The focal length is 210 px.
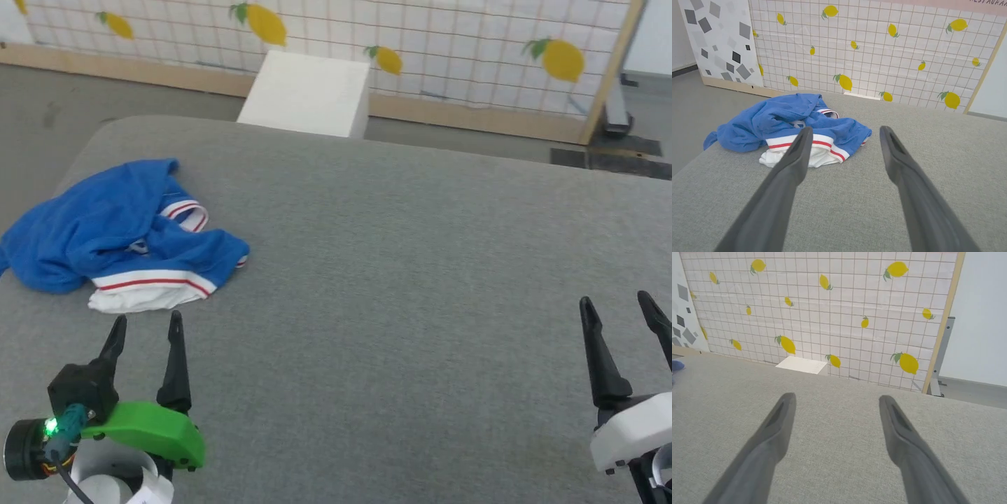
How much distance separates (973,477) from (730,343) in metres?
1.130

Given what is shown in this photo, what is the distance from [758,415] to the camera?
32.7cm

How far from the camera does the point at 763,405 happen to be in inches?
13.85

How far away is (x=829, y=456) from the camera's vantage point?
0.268m

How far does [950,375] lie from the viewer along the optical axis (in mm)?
894

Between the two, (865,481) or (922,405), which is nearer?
(865,481)

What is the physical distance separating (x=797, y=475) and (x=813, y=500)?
3.5cm

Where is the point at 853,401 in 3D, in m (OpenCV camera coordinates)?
(0.025, 0.040, 0.371)

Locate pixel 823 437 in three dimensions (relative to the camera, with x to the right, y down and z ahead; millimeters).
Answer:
(-22, 83, 295)

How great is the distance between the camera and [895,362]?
83.0 cm

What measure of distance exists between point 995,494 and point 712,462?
33.7 cm

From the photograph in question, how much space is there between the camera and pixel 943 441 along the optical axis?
305mm

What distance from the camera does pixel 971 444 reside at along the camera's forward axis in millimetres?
304

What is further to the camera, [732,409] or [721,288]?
[721,288]

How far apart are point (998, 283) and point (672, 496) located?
93.9cm

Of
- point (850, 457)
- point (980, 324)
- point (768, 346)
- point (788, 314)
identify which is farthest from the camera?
point (768, 346)

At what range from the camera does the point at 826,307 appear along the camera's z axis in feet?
2.690

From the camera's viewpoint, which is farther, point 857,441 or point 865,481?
point 857,441

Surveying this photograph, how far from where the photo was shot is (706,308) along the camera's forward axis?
101.0 cm

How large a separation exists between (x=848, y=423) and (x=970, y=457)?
0.550 feet

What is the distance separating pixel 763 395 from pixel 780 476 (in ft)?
0.568

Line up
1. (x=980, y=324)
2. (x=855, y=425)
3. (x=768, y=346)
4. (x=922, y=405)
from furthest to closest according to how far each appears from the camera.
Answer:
(x=768, y=346) > (x=980, y=324) > (x=922, y=405) > (x=855, y=425)

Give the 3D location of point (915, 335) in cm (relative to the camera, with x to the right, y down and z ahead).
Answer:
(26.5, -14.8, 75.8)
